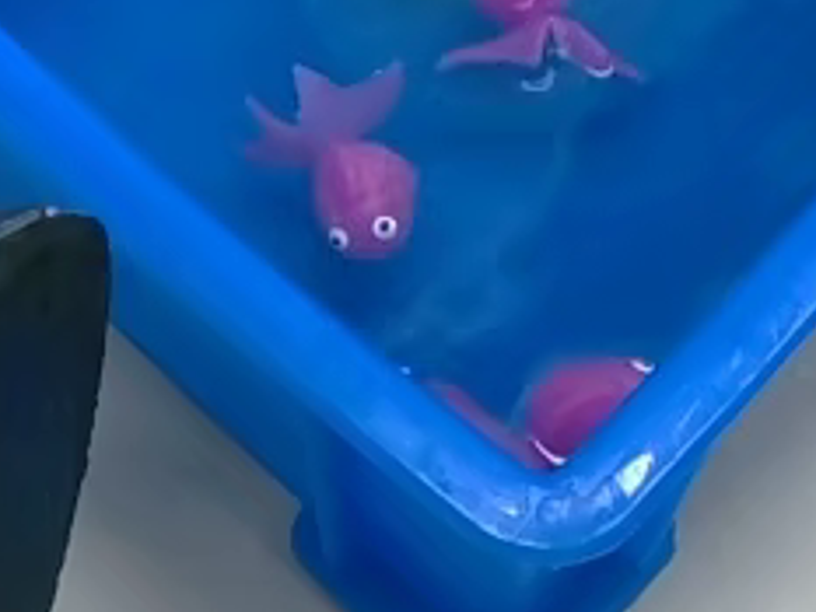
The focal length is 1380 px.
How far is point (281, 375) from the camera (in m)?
0.152
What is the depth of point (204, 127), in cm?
23.9
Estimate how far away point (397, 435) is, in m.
0.147
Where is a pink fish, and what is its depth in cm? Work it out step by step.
Location: (362, 180)
Opposite edges: (278, 166), (408, 161)
Apparent size = √((408 - 278)² + (166 - 161)²) = 130 px
Real size ≈ 2.3 cm
Depth = focal length · real size / apparent size = 1380 · 2.3 / 130 = 24.4 cm
